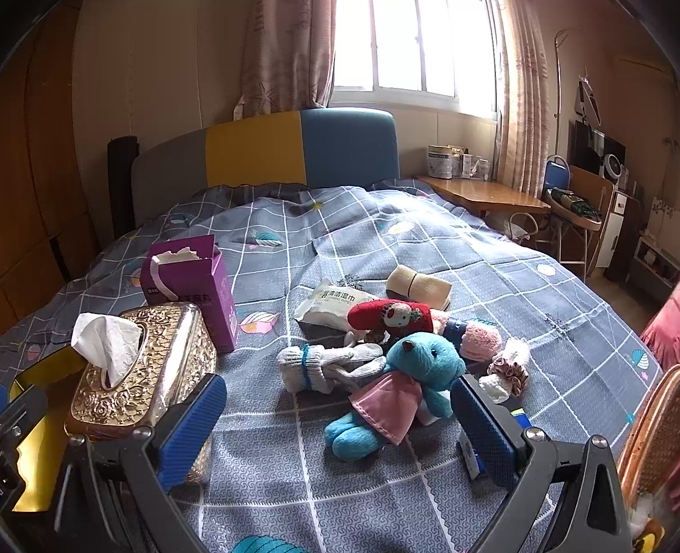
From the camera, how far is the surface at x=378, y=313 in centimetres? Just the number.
31.4

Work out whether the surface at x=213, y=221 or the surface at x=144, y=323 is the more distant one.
surface at x=213, y=221

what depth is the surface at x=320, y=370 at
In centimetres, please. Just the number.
25.6

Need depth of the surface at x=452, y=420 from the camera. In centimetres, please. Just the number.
23.5

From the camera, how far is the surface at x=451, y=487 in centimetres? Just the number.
16.9

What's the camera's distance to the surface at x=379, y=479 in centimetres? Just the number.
18.6

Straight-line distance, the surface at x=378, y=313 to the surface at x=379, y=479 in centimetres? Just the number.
18.6

